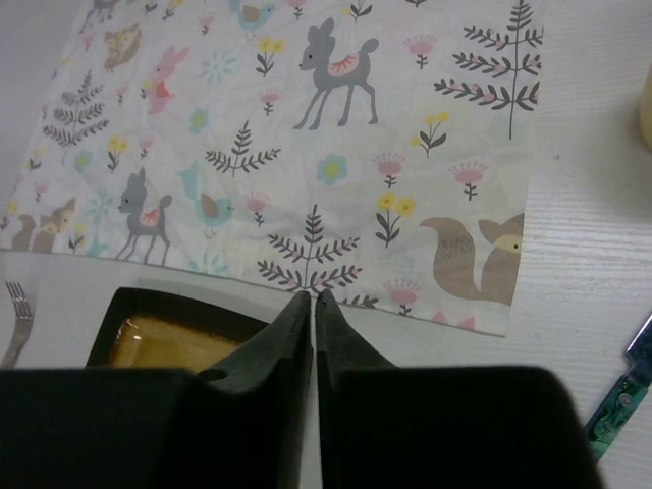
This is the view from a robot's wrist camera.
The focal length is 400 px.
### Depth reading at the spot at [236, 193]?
It's about 349mm away.

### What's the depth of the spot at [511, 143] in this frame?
Roughly 275mm.

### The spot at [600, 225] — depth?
About 244mm.

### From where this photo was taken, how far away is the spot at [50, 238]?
424mm from the camera.

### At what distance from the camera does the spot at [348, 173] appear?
It's roughly 313mm from the lens.

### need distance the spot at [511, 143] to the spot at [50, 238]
Approximately 452mm.

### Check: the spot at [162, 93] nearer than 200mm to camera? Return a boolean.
False

